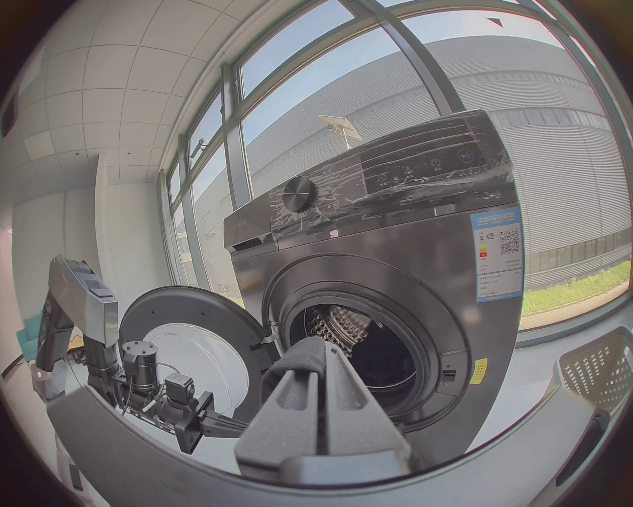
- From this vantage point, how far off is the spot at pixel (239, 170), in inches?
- Roughly 50.1 inches
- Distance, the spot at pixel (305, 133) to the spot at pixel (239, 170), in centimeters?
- Roughly 63.7 centimeters
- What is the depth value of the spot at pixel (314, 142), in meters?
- Roughly 1.003 meters
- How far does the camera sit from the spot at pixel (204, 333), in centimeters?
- Roughly 32.6 centimeters
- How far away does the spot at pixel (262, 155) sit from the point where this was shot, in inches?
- Roughly 49.9 inches
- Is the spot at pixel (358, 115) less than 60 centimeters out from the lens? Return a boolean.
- False
